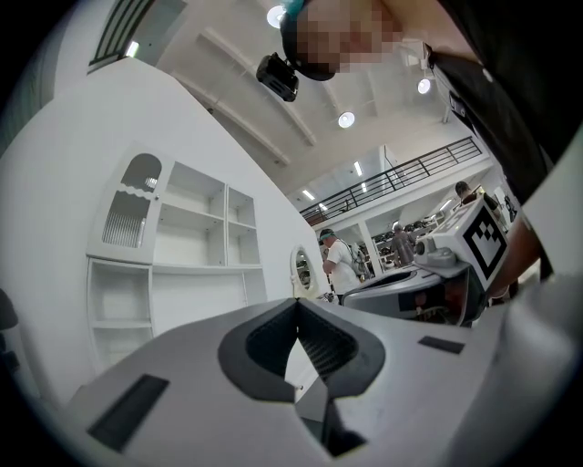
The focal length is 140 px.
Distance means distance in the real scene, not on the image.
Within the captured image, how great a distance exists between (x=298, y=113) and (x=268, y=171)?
8.389ft

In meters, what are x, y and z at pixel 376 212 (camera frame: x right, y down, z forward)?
(2.622, -0.602, 3.893)

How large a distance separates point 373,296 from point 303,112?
5.915m

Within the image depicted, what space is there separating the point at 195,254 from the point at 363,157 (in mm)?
6749

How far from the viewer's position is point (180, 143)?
3.164 feet

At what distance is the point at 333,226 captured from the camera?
461.5cm

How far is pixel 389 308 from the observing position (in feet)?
0.338

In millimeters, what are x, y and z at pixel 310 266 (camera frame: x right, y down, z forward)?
(289, 563, 2198)

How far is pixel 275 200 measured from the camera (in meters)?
2.151

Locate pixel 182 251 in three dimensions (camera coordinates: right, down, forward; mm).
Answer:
(-730, 127, 773)

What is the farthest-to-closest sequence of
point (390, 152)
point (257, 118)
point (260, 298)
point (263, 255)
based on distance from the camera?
point (390, 152) → point (257, 118) → point (263, 255) → point (260, 298)

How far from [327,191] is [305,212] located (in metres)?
1.324

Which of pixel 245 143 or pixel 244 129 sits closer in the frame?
pixel 244 129

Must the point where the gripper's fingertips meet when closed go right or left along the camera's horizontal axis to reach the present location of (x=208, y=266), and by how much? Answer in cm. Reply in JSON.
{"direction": "left", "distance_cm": 46.0}

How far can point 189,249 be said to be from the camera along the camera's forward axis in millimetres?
813

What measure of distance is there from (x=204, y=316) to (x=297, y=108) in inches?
231.28

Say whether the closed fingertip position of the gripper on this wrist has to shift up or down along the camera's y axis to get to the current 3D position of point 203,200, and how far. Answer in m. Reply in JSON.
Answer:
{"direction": "up", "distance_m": 0.320}

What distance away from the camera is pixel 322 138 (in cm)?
523.6

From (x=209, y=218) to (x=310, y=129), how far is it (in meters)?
5.775

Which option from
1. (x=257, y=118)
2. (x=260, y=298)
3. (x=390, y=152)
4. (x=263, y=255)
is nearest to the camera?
(x=260, y=298)

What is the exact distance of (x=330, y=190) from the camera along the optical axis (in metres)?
5.616

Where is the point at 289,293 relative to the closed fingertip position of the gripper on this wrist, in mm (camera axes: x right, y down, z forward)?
(-46, 667, 1439)

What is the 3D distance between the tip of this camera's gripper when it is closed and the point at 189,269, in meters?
0.758

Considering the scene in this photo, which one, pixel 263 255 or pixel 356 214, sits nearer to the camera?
pixel 263 255

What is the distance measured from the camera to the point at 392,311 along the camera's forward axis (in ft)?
0.331

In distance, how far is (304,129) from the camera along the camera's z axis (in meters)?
4.681

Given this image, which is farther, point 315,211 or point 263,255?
point 315,211
